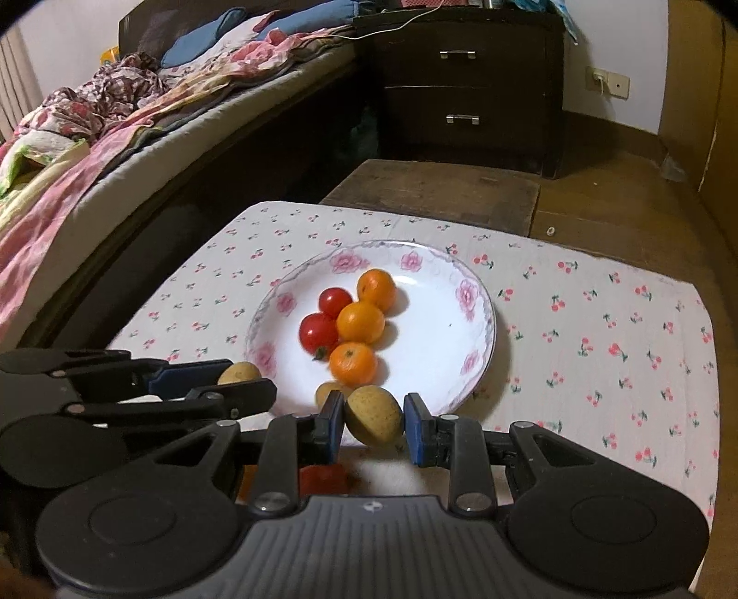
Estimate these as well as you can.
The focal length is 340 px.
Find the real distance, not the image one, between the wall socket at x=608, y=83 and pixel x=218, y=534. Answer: 145.2 cm.
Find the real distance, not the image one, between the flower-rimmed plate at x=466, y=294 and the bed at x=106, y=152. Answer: 50.4 cm.
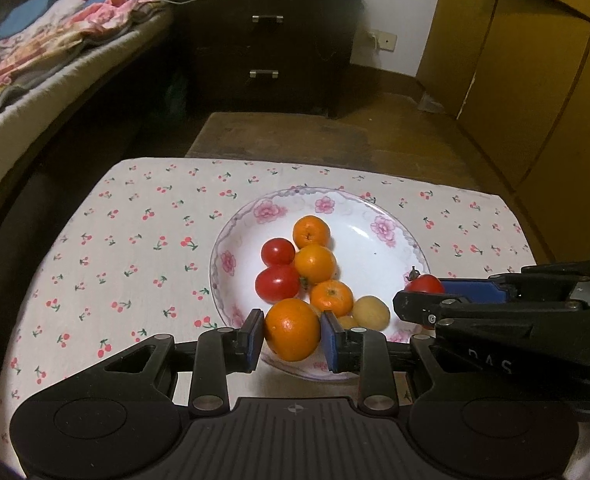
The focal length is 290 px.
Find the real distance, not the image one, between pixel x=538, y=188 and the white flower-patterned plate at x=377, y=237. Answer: 67.8 cm.
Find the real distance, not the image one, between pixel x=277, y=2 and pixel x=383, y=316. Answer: 90.8 cm.
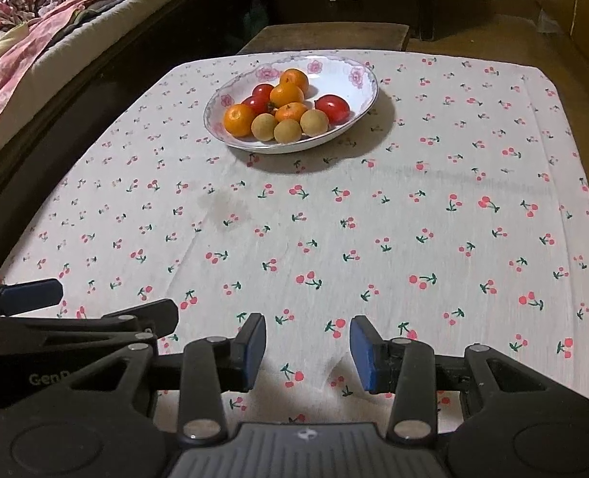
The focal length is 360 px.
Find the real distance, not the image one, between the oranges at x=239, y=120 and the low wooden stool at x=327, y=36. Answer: 32.3 cm.
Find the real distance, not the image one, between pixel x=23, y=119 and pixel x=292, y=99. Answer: 37.7 cm.
